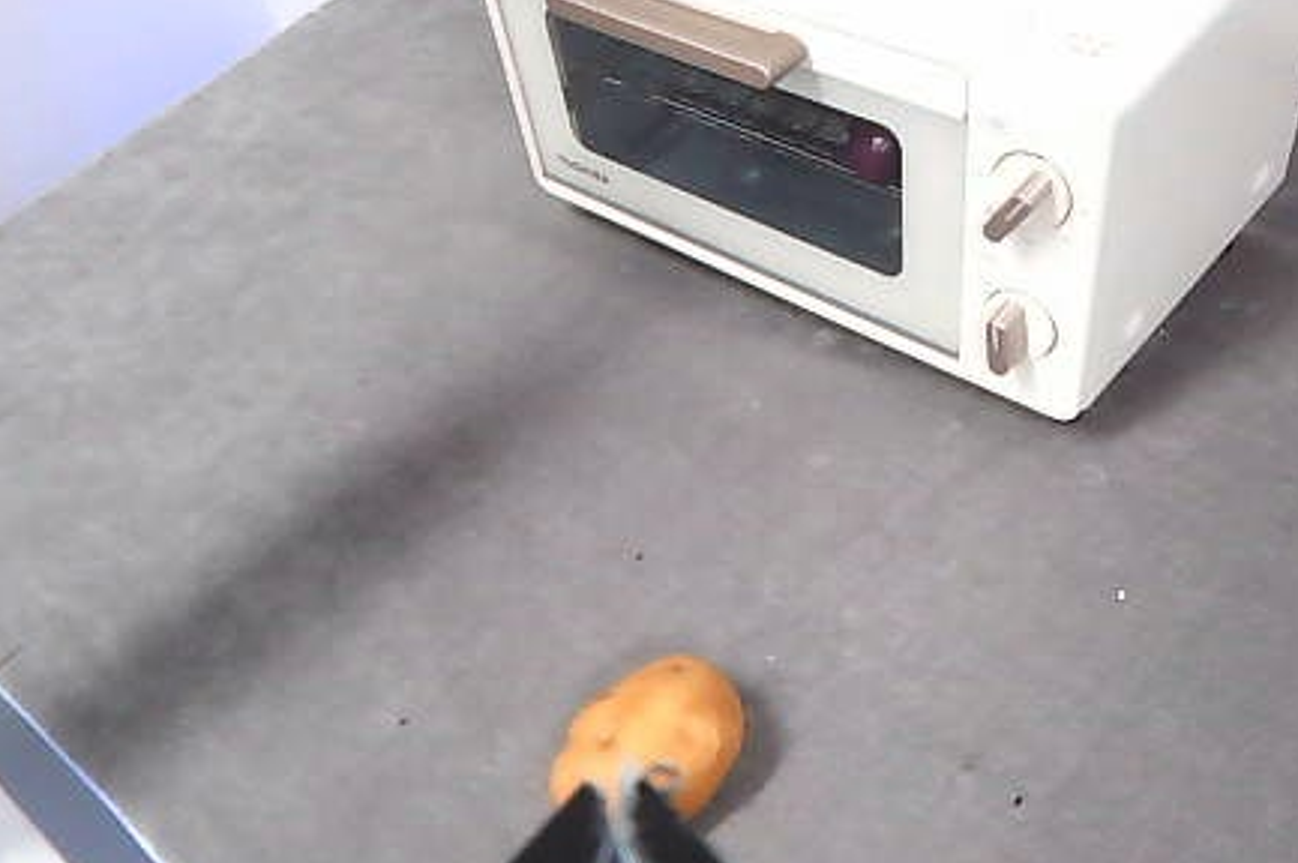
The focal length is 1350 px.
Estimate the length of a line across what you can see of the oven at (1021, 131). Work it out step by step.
True size ≈ 41.0 cm
Edges: (520, 131), (1296, 131)
Size in pixels = 1296 - 520 = 776 px
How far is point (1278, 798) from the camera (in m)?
0.542
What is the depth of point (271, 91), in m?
0.963
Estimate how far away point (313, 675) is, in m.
0.656
